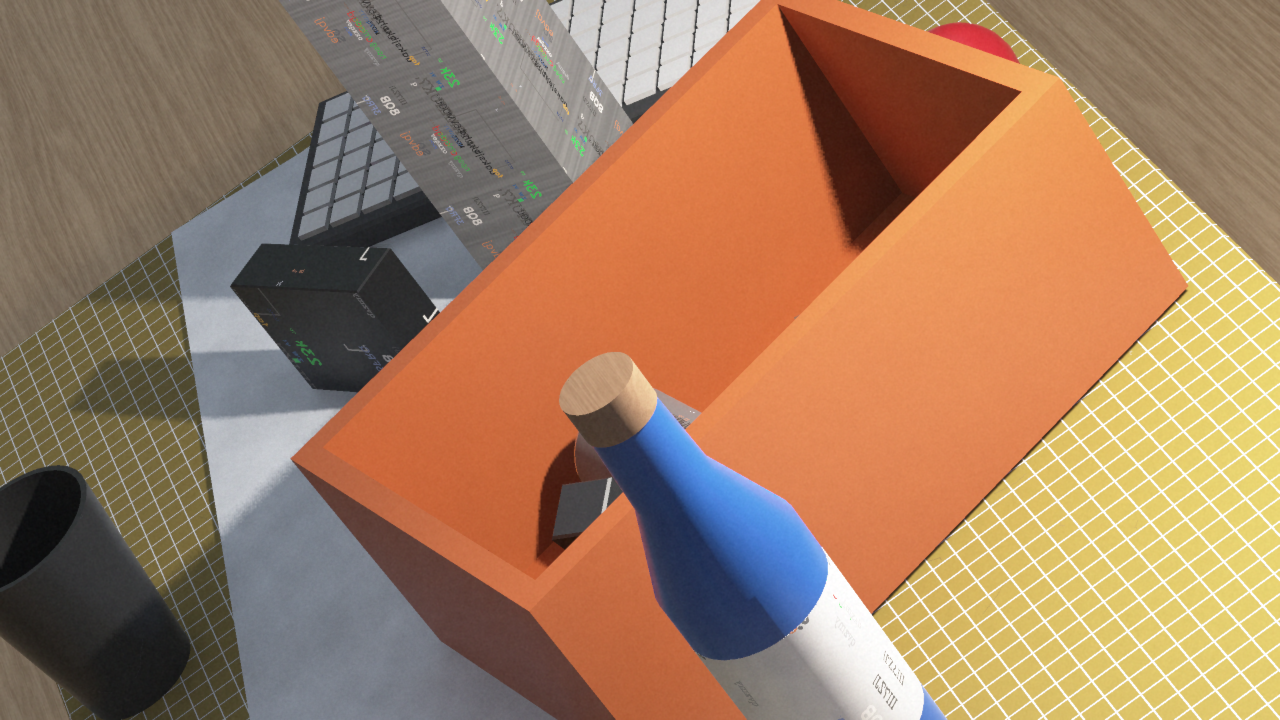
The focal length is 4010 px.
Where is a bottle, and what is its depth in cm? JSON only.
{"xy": [739, 567], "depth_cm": 142.6}
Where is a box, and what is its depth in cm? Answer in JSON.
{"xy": [334, 309], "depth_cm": 186.5}
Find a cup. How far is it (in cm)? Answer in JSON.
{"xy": [83, 597], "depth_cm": 178.6}
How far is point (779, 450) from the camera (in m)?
1.56
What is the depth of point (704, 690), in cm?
157.3
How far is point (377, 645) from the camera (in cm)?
176.8
